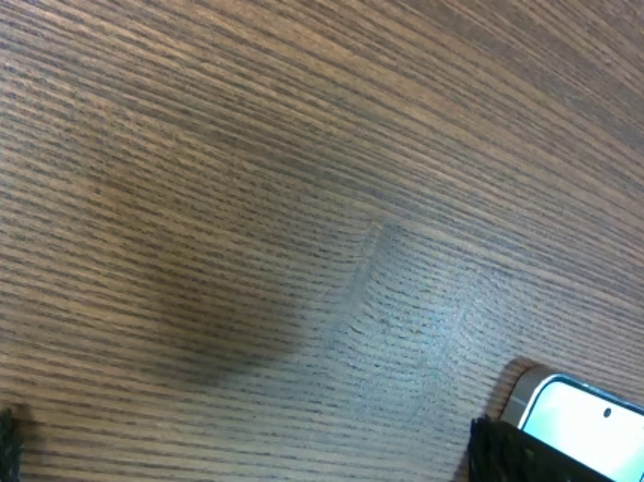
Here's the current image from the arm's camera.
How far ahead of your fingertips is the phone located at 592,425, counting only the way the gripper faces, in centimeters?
approximately 4.8 centimeters
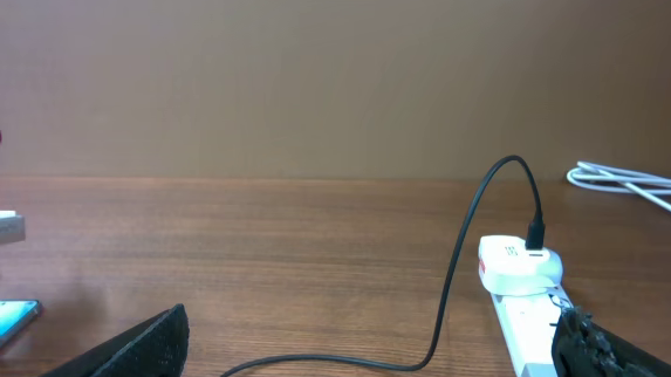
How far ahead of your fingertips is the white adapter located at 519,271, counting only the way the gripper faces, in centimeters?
approximately 19.7 centimeters
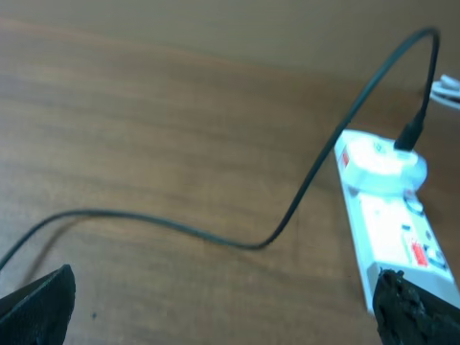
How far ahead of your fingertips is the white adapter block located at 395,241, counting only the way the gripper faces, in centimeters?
approximately 12.5 centimeters
